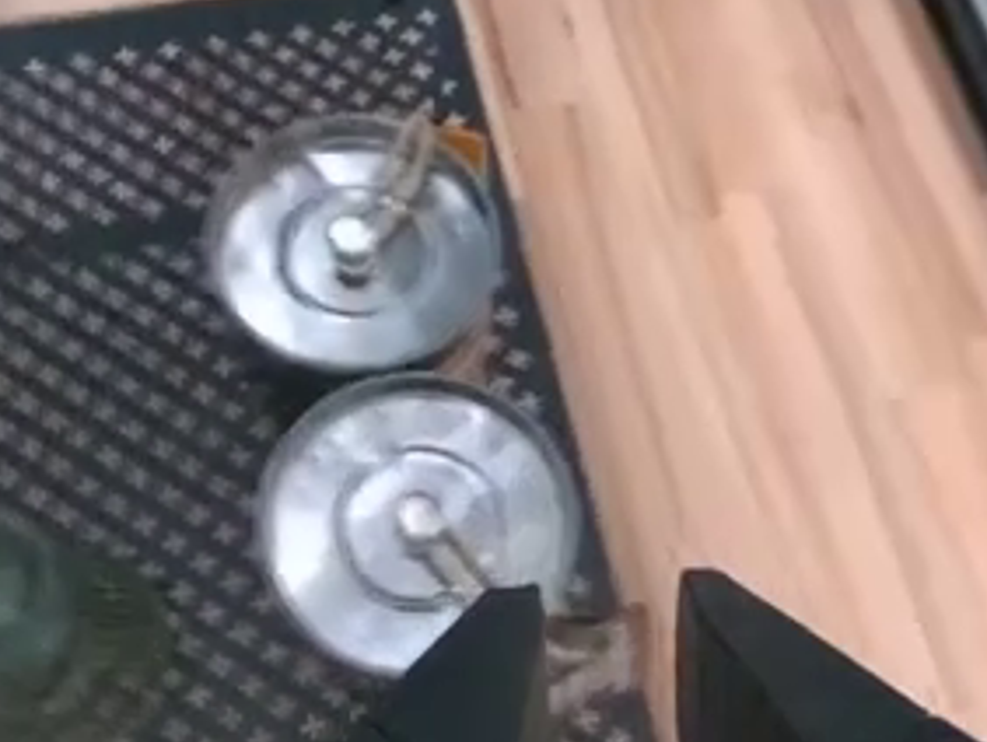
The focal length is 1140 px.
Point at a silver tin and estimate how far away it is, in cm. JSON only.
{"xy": [421, 491], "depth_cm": 27.9}
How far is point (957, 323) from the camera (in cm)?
56.5
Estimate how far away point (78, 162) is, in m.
0.396
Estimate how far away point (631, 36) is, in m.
0.611
